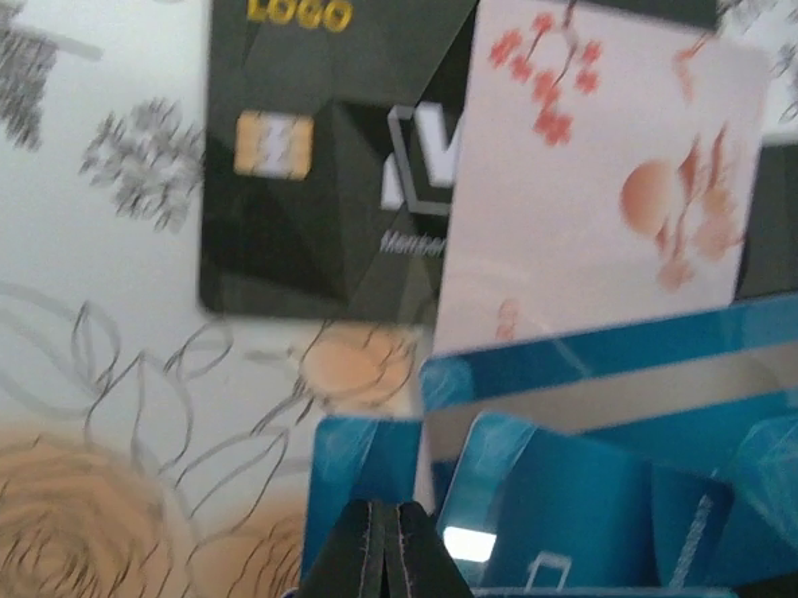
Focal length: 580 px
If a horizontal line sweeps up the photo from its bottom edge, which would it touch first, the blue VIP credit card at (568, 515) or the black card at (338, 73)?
the blue VIP credit card
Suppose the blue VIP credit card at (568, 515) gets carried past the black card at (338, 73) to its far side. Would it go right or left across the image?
left
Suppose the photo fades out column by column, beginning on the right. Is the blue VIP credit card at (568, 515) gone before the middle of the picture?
yes
